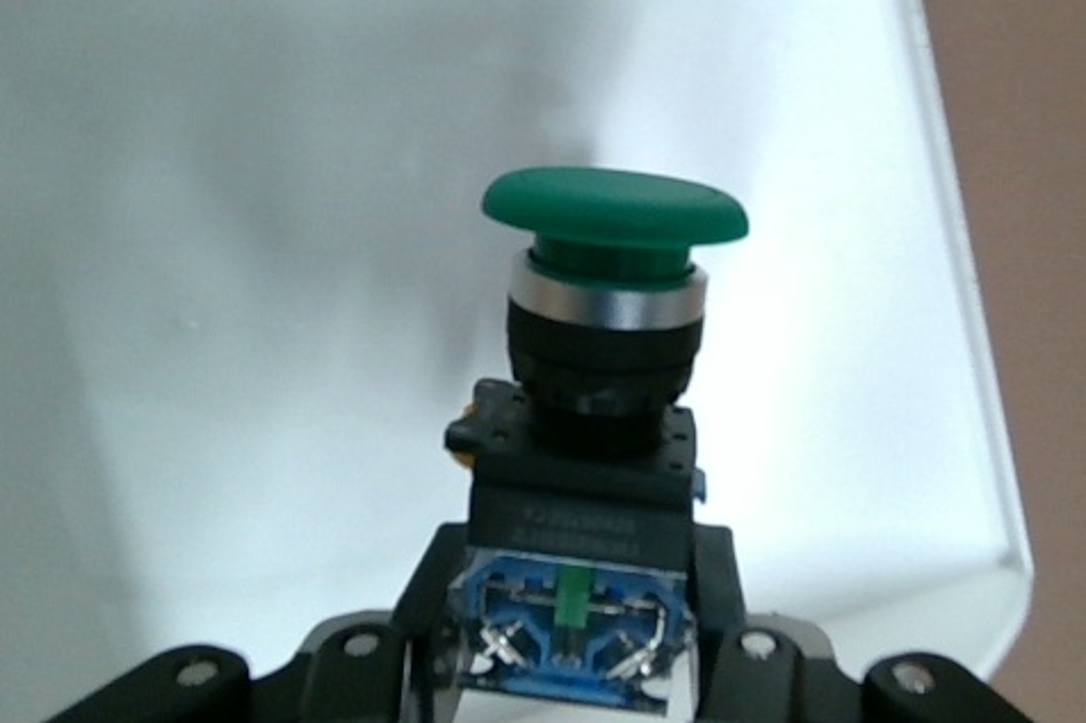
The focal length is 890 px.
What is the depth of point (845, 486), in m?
0.244
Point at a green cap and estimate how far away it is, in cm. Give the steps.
Location: (603, 222)
Endpoints: (486, 212), (731, 239)
Size in the image = √((731 − 486)² + (239 − 212)²) = 246 px
Actual size ≈ 3.5 cm
Distance from the camera = focal length × actual size ÷ size in the image = 890 × 3.5 ÷ 246 = 12.7 cm
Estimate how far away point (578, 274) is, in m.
0.126
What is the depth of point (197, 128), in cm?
20.9
